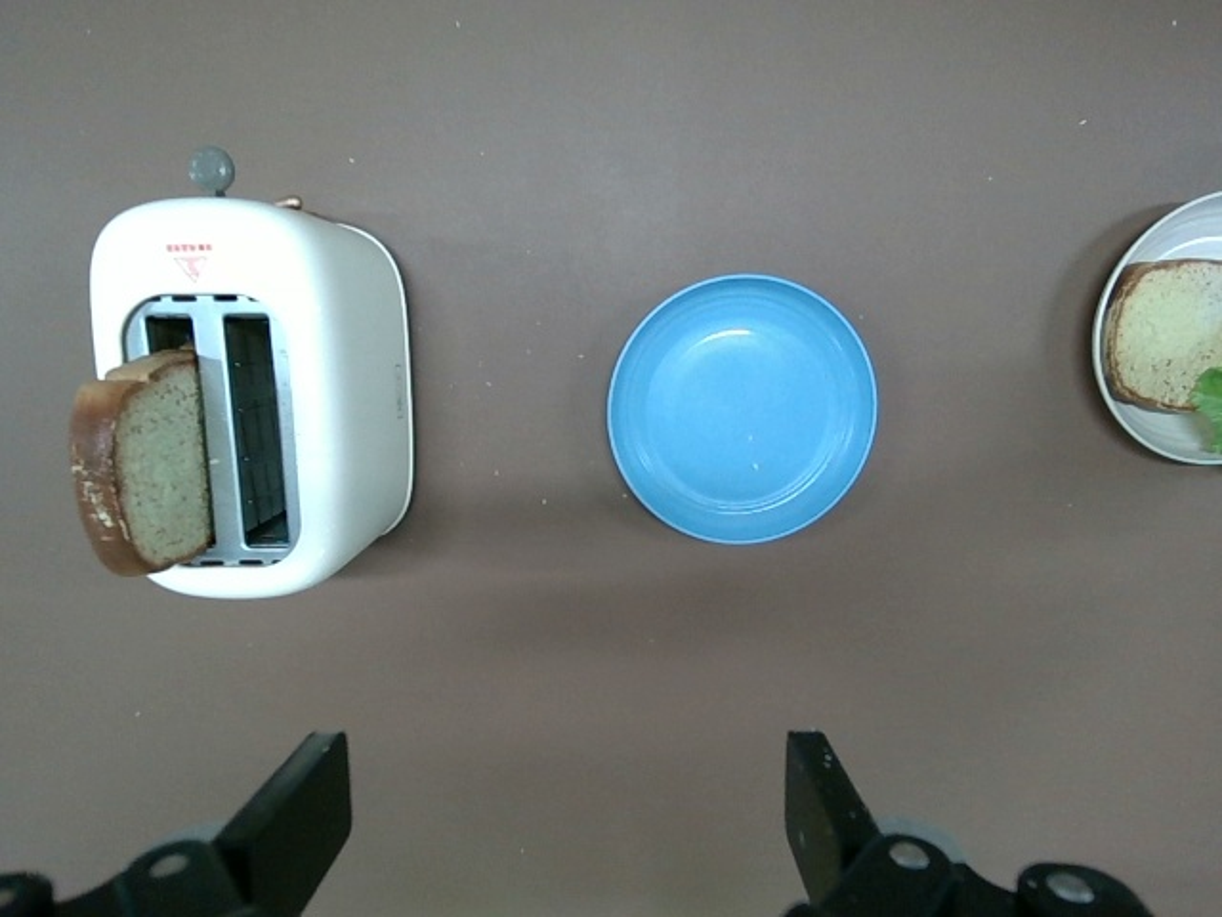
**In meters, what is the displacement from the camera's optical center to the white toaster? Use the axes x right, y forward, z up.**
[-0.174, 0.389, 0.090]

